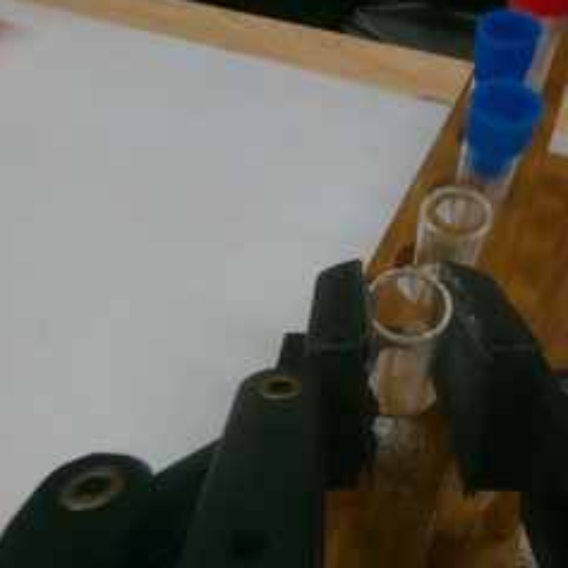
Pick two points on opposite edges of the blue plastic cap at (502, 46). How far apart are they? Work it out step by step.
True size ≈ 1.5 cm
Endpoints: (475, 46), (535, 46)
Apparent size = 535 − 475 = 60 px
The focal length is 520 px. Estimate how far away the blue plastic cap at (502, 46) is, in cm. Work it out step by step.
Distance from the camera = focal length × true size / apparent size = 520 × 1.5 / 60 = 13.0 cm
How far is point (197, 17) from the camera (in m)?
0.464
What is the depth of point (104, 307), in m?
0.234
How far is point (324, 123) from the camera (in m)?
0.323
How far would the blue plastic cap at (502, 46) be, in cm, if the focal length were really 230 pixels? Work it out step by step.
Distance from the camera = focal length × true size / apparent size = 230 × 1.5 / 60 = 5.8 cm
